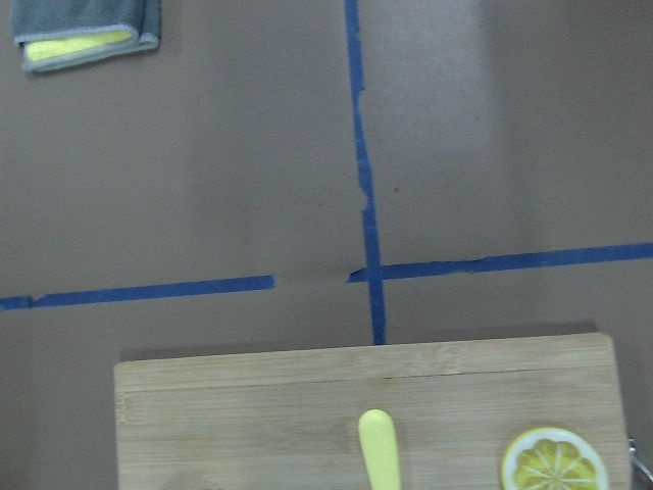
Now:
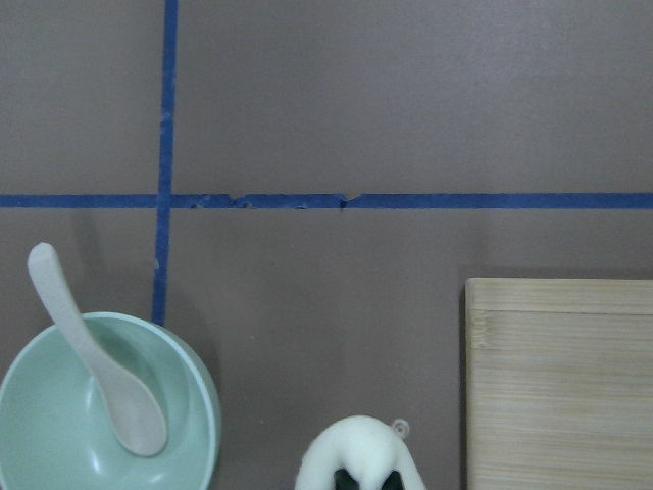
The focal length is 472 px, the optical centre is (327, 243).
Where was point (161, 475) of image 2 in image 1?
out of view
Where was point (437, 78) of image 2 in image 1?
[98, 190]
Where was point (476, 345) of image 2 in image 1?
[119, 422]
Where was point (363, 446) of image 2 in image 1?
out of view
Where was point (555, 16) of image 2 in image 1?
[187, 129]
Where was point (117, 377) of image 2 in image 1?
out of view
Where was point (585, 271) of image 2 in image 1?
[215, 347]
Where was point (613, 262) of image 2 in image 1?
[237, 338]
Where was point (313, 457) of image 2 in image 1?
out of view
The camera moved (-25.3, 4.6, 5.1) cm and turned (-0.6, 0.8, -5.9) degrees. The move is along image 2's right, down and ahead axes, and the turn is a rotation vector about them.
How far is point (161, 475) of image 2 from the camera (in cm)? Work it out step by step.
Same point in image 1: out of view, so can't triangulate
Depth by eye ≈ 30.2 cm
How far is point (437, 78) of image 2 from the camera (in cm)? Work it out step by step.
Same point in image 1: (98, 190)
Lens distortion: small
With the camera's turn undone = (98, 190) rotated by (0.6, -0.8, 5.9) degrees = (96, 161)
Shift in x = 96 - 437 = -341 px
Pixels from centre = 96 - 327 = -231 px
Depth = (focal length × move right - pixels from centre × move ahead) / shift = (472 × (-25.3) - (-231) × 5.1) / (-341) = (-11941.6 - (-1178.1)) / (-341) = -10763.5 / (-341) = 31.6 cm
